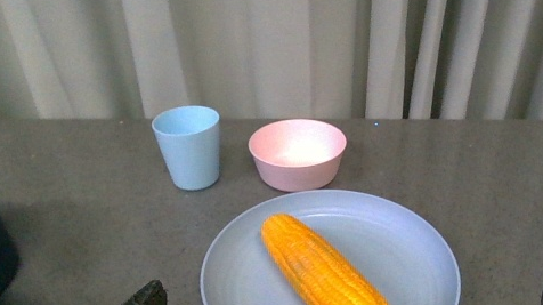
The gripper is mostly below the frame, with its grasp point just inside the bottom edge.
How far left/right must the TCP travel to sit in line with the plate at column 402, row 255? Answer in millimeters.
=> It comes to 76 millimeters right.
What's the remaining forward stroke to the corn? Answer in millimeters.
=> Approx. 188 millimeters.
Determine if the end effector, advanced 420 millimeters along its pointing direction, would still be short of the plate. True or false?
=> false
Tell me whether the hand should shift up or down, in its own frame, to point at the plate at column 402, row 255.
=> Go down.
